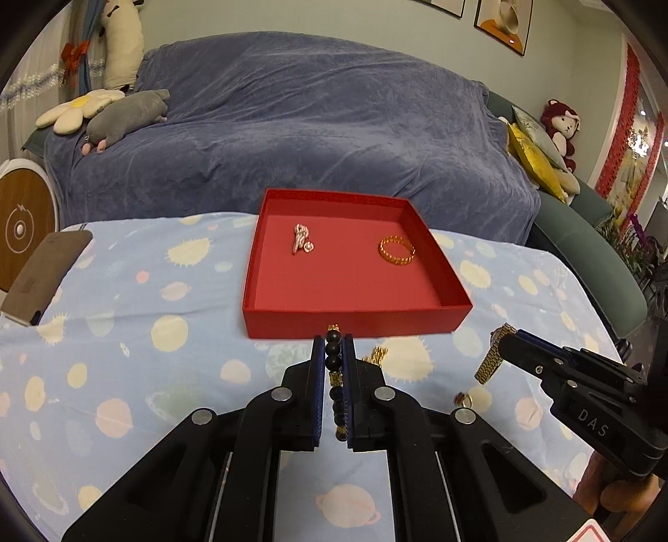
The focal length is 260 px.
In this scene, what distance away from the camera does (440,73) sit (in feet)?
3.414

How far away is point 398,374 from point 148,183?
90.7 centimetres

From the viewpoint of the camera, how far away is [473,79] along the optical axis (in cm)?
112.1

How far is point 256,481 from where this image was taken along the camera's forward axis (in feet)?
0.130

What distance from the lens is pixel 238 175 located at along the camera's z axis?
28.26 inches

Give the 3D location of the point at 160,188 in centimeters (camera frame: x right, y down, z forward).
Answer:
(-58.1, -30.8, 67.8)

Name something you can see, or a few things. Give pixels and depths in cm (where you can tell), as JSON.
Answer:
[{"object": "blue-covered sofa", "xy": [313, 138], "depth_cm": 76.3}, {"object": "gold bangle", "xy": [397, 251]}, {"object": "dark bead bracelet", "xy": [334, 359]}, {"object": "red box", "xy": [355, 323], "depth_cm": 24.6}, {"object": "brown case", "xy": [46, 275]}, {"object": "red-stone ring", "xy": [464, 399]}]

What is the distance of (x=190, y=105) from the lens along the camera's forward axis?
2.877ft

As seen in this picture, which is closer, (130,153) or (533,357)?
(533,357)

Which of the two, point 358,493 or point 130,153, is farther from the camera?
point 130,153

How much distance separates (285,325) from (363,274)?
5.67 inches

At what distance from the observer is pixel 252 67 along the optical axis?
841 mm

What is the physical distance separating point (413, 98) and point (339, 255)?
3.835 feet

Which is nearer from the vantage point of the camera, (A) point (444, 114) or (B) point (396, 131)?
(B) point (396, 131)

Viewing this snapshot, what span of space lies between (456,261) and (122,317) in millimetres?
492

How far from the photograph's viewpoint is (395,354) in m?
0.262

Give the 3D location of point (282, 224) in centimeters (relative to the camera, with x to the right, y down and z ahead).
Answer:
(-8.3, -8.9, 39.5)

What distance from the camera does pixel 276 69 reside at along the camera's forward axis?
84.4 cm
